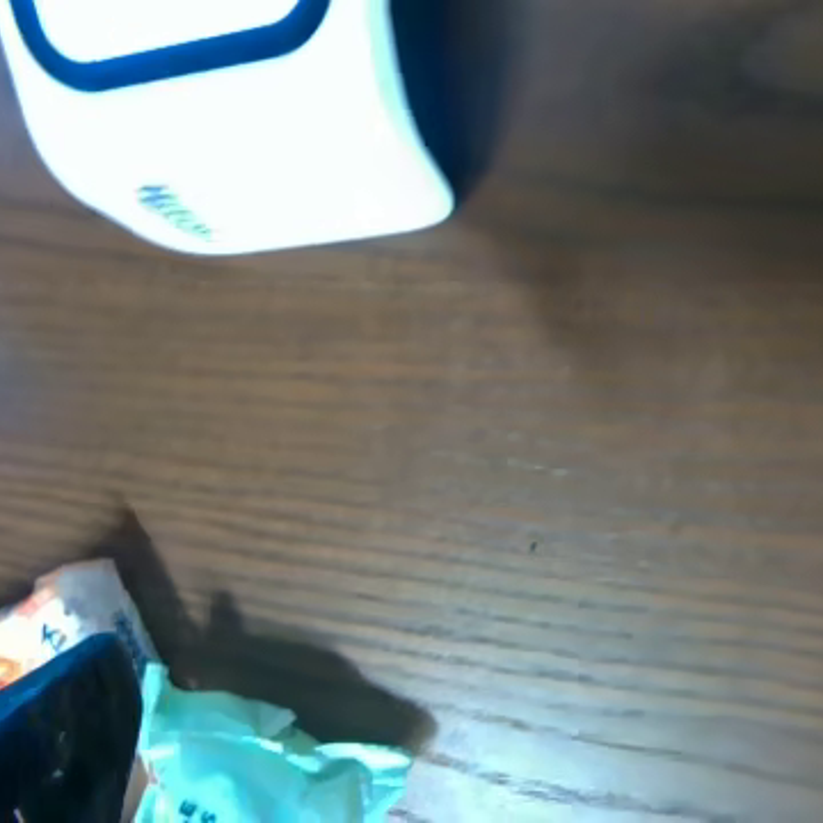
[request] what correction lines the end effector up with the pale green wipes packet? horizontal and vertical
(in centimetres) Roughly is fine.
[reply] Left 6 cm; down 9 cm.
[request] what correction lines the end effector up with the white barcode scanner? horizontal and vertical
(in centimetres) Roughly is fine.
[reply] Left 6 cm; up 6 cm.
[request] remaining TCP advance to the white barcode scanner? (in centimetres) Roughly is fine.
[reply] 9 cm.
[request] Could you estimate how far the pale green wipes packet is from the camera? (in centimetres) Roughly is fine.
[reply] 19 cm.
